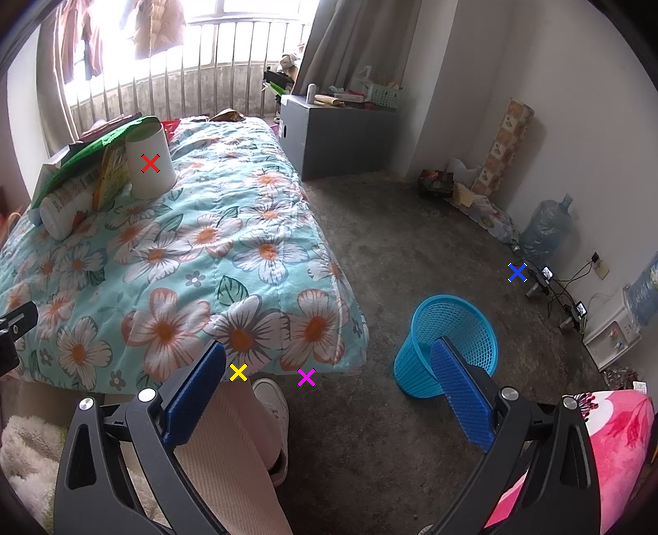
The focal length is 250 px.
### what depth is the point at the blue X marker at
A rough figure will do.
1083 mm

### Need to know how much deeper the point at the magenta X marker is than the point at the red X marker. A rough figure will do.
407 mm

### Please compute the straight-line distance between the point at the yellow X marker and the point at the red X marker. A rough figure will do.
266 mm

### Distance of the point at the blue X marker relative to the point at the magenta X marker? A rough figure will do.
1203 mm

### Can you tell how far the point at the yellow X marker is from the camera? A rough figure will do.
174 mm

